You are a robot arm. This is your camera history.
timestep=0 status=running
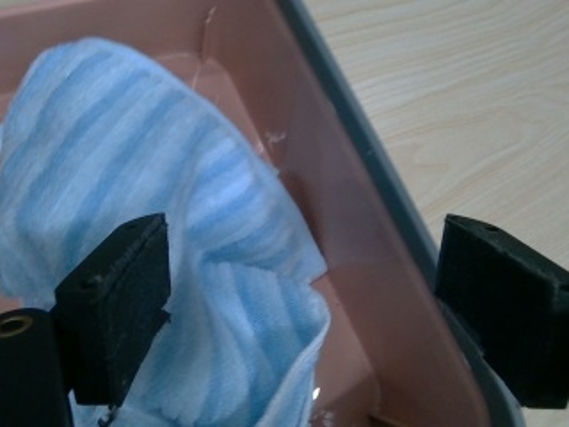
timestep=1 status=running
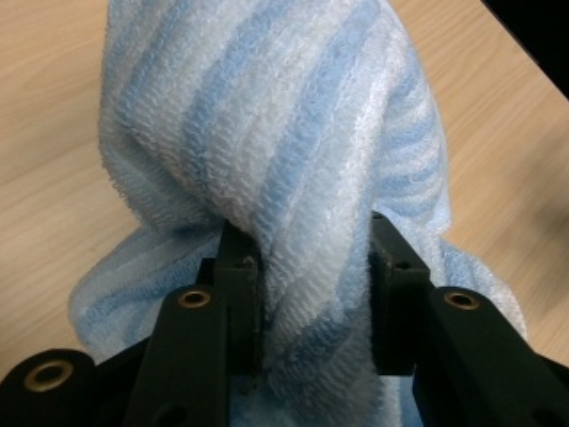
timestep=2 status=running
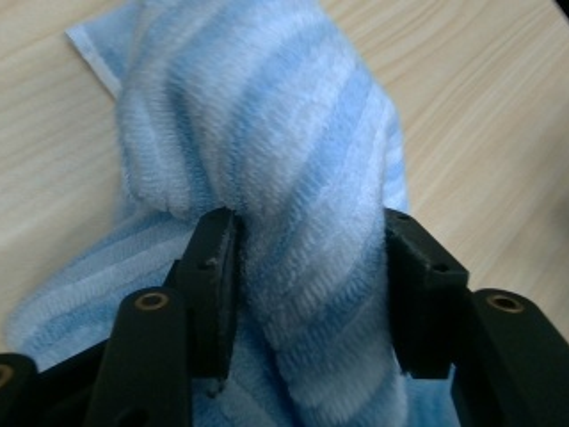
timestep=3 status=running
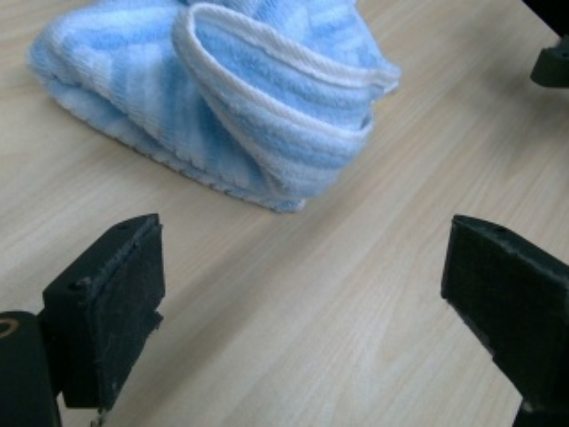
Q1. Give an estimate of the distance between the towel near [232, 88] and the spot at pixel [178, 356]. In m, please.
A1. My estimate is 0.100 m.

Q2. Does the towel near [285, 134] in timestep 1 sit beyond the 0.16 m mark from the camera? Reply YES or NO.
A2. NO

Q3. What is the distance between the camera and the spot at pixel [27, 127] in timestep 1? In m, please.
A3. It's roughly 0.229 m from the lens.

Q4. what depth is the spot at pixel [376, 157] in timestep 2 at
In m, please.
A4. It's roughly 0.096 m from the lens.

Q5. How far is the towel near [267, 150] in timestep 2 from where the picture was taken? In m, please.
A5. That's 0.087 m.

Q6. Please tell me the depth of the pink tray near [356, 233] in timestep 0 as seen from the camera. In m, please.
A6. Depth: 0.184 m.

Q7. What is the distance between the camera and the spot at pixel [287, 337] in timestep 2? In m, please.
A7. The camera is 0.090 m from the spot at pixel [287, 337] in timestep 2.

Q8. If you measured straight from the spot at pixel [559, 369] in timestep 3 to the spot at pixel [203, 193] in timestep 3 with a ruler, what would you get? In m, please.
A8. Straight line: 0.141 m.

